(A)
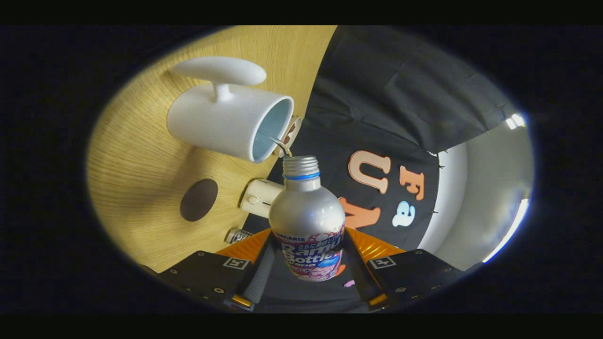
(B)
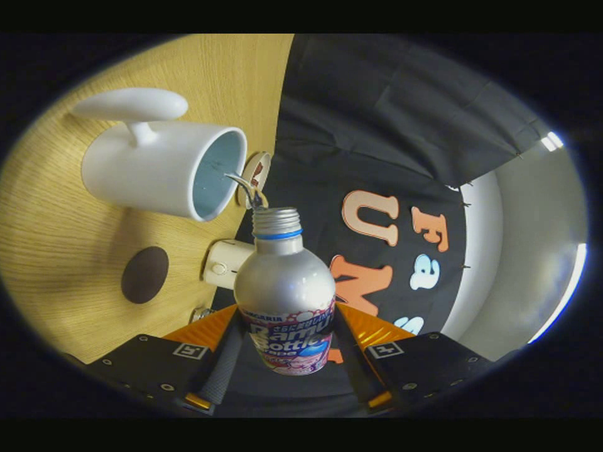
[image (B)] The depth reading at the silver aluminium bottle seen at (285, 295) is 9.9 cm.
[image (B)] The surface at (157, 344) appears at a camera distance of 6.1 cm.
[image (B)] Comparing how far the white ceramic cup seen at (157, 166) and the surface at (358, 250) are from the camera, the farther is the surface at (358, 250).
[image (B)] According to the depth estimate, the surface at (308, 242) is 76.6 cm from the camera.
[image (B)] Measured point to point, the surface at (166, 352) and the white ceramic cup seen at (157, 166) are 9.8 cm apart.
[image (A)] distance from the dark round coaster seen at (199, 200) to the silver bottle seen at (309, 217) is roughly 20.3 cm
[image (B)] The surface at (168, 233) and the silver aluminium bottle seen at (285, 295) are 21.6 cm apart.
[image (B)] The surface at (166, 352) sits 5.7 cm from the camera.
